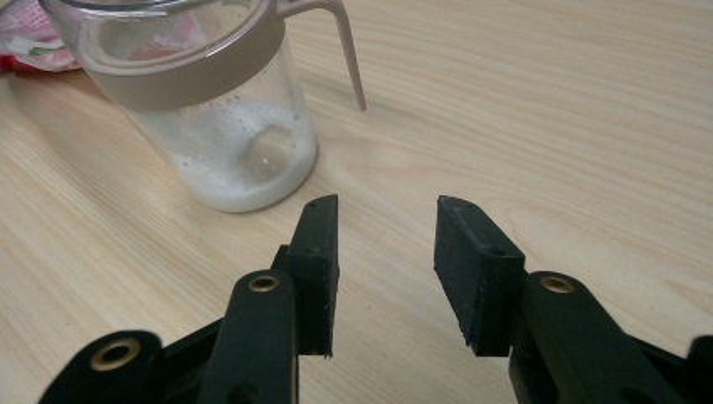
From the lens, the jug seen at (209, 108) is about 5.6 inches away.
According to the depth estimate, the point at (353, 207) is 7.5 inches from the camera.
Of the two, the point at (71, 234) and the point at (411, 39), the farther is the point at (411, 39).
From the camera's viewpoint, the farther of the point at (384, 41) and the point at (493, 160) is the point at (384, 41).
